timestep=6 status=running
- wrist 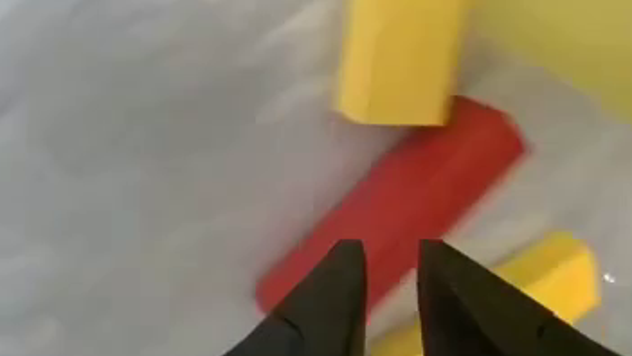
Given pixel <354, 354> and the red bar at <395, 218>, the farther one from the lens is the red bar at <395, 218>.
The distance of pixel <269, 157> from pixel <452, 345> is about three inches.
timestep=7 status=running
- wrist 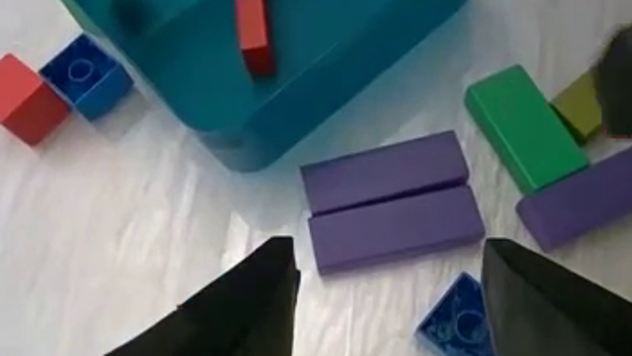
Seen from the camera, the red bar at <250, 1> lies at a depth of twelve inches.
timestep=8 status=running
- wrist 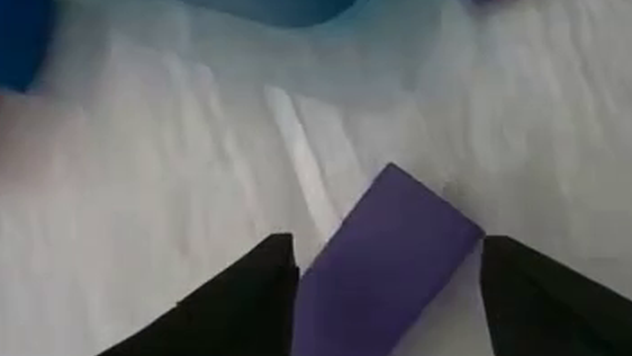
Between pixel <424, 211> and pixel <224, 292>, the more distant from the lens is pixel <424, 211>.
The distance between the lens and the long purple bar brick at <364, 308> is five inches.
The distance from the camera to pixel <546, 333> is three inches.
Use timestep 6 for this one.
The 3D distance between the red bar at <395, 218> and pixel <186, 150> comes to two inches.
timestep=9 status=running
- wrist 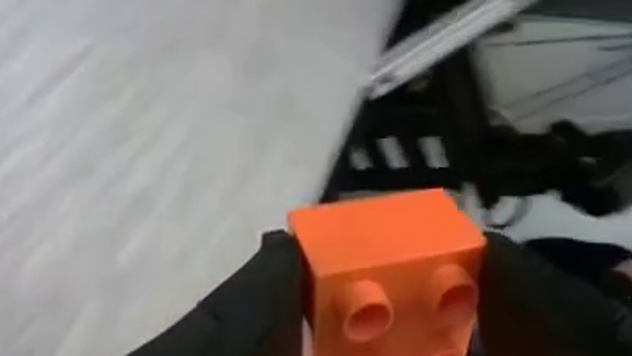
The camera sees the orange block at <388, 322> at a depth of four inches.
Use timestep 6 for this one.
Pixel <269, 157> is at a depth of six inches.
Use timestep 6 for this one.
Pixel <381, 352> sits seven inches from the camera.
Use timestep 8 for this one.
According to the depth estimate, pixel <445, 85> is five inches from the camera.
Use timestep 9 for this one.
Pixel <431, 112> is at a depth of twenty-two inches.
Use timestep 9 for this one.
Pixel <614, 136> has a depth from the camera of twenty inches.
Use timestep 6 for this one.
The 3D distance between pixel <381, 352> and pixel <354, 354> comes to four inches.
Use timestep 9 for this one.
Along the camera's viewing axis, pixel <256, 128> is twelve inches out.
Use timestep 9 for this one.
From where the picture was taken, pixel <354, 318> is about four inches away.
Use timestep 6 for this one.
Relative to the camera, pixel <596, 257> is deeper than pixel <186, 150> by three inches.
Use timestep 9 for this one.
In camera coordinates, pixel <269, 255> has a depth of four inches.
